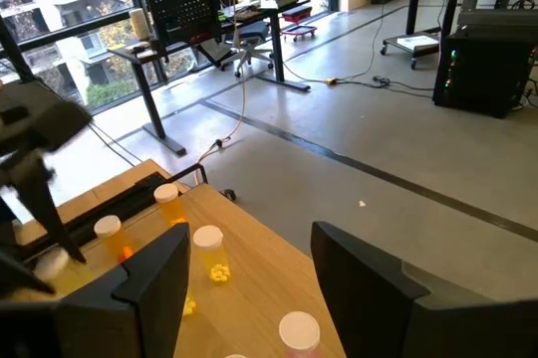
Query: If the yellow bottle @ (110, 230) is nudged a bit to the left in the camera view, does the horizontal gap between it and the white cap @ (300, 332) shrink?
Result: No
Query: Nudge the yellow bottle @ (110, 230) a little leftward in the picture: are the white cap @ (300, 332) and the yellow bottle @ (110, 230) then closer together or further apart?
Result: Further apart
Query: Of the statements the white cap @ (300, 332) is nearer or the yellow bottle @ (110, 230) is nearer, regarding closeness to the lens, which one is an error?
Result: The yellow bottle is nearer
